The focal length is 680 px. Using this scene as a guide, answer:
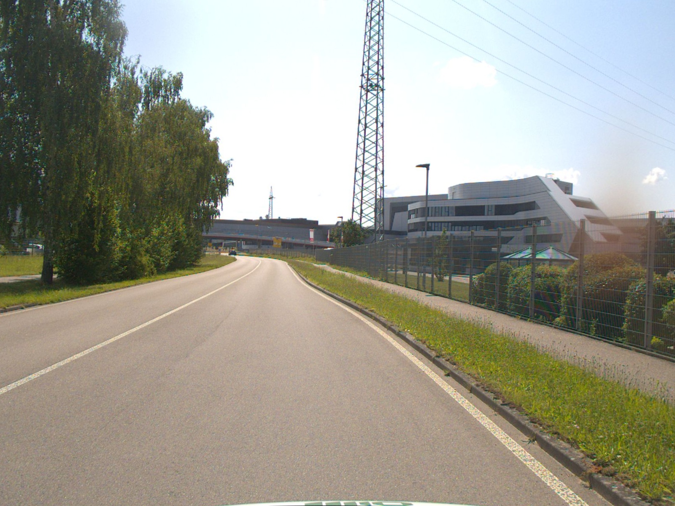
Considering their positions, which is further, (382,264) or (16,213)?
(382,264)

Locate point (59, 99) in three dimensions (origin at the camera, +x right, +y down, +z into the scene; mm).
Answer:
(-10388, -5477, 25212)

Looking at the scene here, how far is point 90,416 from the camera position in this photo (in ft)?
20.8

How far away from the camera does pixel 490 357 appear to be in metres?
8.85

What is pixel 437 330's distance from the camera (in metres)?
12.0

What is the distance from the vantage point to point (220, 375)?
8.49m

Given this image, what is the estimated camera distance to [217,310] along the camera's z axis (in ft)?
58.4

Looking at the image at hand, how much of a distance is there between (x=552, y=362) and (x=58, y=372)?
6172mm

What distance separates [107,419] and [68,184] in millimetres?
21838

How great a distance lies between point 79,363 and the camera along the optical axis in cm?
926

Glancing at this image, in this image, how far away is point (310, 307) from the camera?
62.4ft

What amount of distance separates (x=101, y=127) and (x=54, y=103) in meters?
3.13

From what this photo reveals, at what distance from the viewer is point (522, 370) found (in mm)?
7641

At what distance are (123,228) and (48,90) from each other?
11.1 meters

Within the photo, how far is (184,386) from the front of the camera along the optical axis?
25.7 feet

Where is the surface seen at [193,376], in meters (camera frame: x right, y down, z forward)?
(-1.79, 1.46, 8.43)

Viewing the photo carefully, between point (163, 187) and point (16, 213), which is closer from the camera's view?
point (16, 213)

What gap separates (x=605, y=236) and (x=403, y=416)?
735cm

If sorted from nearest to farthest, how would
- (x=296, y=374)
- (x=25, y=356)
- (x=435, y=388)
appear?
(x=435, y=388) → (x=296, y=374) → (x=25, y=356)

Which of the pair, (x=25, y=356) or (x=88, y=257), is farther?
(x=88, y=257)

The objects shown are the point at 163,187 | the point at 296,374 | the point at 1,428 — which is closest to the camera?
the point at 1,428

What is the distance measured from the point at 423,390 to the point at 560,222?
25.7 feet

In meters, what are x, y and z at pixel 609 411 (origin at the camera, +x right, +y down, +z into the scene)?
(2.15, 1.20, 5.45)
